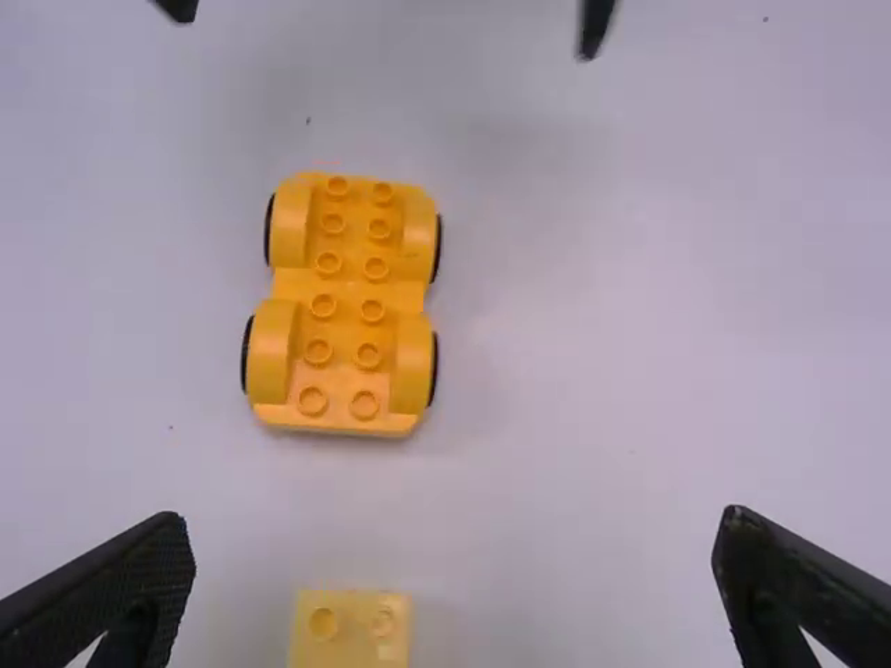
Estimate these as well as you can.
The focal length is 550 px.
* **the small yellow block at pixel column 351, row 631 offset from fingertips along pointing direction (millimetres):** 27
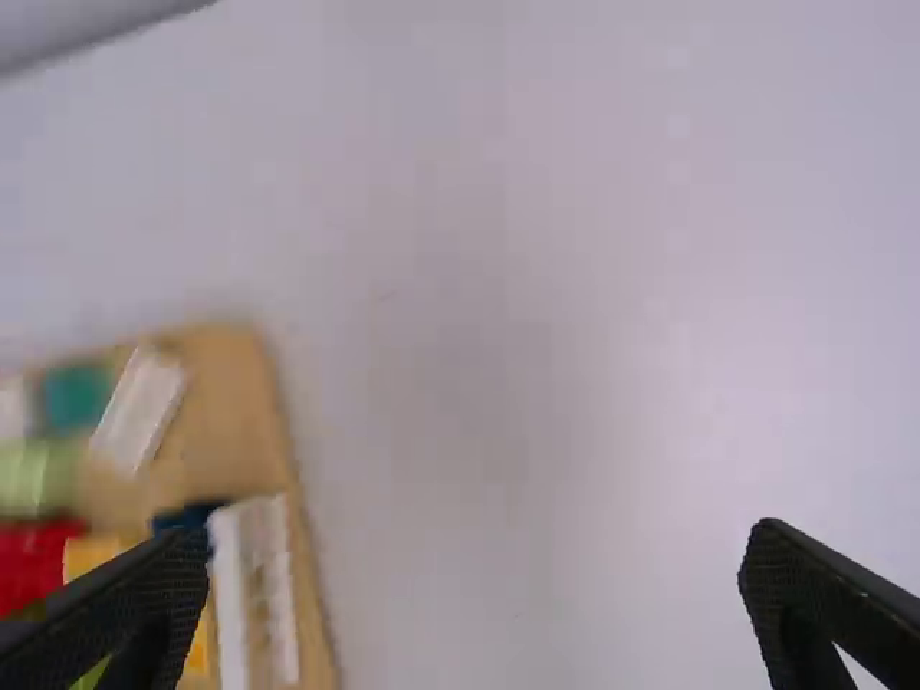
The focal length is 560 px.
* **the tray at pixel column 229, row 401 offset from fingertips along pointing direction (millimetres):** 184
